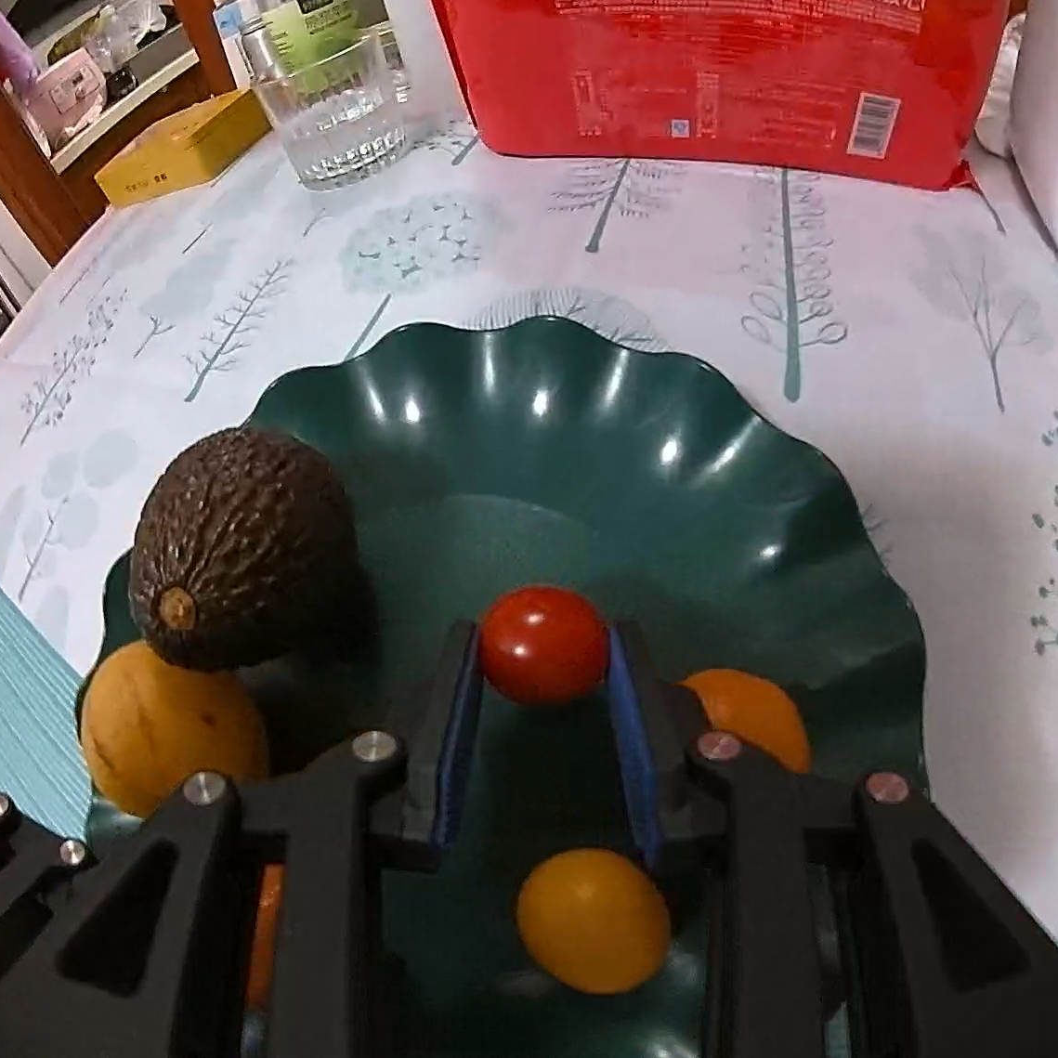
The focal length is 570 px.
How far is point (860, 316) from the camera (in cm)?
19.1
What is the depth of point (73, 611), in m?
0.18
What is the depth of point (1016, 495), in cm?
14.5
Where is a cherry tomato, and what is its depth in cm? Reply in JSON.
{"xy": [543, 644], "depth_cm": 10.9}
